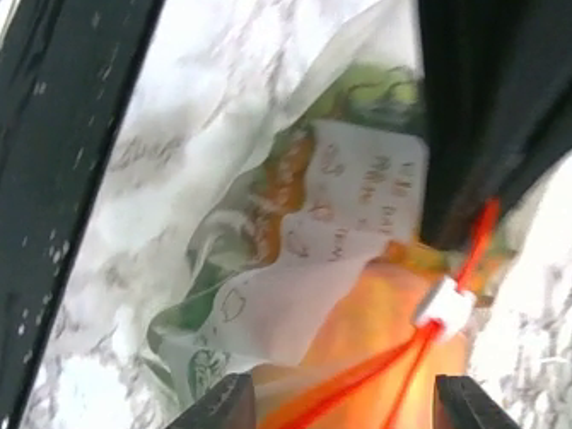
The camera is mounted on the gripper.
Q: Now find how far pixel [511, 62] is from pixel [74, 43]. Give it in cm. Tell me briefly.
A: 28.8 centimeters
Q: So how far away from us is pixel [190, 108] in this picture? Give it in cm. Tell me briefly.
A: 41.3 centimeters or so.
Q: need distance pixel [523, 289] to pixel [173, 12]
Give it in cm. Tell me briefly.
A: 26.7 centimeters or so.
